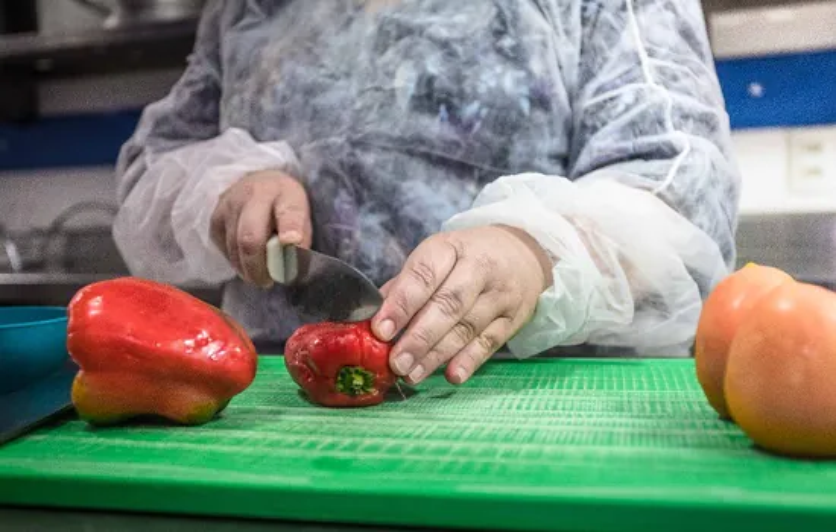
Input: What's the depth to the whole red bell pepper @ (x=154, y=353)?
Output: Roughly 31.3 in.
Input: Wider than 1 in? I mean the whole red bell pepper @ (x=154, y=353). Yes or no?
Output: Yes.
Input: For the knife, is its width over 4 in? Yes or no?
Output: No.
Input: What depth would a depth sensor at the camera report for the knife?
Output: Roughly 35.5 in.
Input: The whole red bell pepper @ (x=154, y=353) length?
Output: Roughly 4.6 in.
